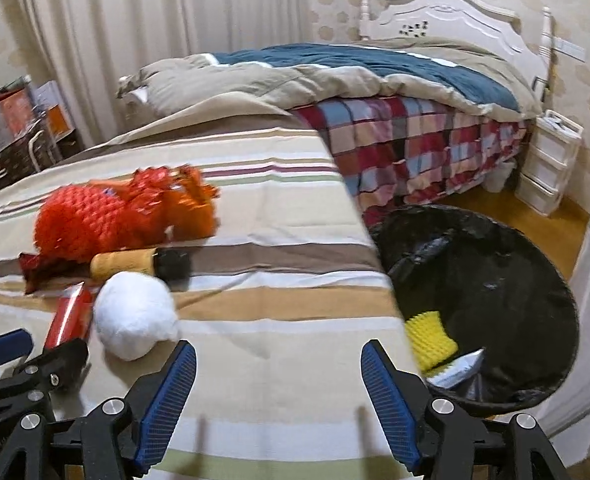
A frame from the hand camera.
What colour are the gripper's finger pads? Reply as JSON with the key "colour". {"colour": "blue"}
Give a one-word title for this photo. Bedroom
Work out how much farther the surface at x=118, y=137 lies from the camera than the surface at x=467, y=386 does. Roughly 12.9 cm
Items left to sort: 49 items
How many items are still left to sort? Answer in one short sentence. There are 49 items left to sort.
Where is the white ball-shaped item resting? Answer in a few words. on the striped tablecloth
